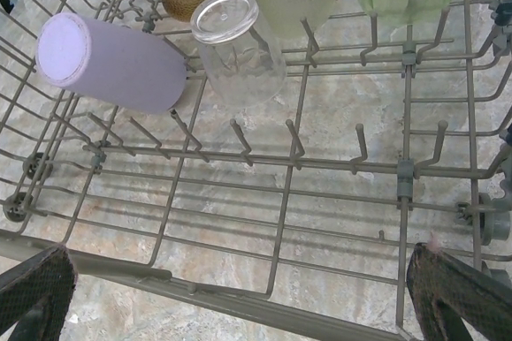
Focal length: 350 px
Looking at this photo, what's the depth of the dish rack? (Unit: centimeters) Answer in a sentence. The dish rack is at a depth of 43.2cm.
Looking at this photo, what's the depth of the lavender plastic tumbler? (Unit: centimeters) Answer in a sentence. The lavender plastic tumbler is at a depth of 29.8cm.
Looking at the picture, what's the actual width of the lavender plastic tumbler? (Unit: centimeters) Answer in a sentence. The span of the lavender plastic tumbler from edge to edge is 6.8cm.
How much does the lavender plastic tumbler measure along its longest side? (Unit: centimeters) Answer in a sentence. The real-world length of the lavender plastic tumbler comes to approximately 14.3cm.
